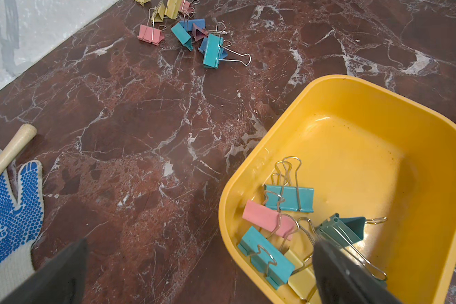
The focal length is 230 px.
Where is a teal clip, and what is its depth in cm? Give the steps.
Position in the image: (180, 32)
Endpoints: (174, 25), (193, 49)
Span in pixels = sqrt((193 - 174)^2 + (49 - 25)^2) = 31 px
Real span ≈ 5.6 cm
Depth = focal length * real span / span in pixels = 230 * 5.6 / 31 = 41.5 cm
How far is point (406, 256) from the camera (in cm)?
21.3
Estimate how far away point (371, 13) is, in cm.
45.1
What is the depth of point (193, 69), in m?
0.412
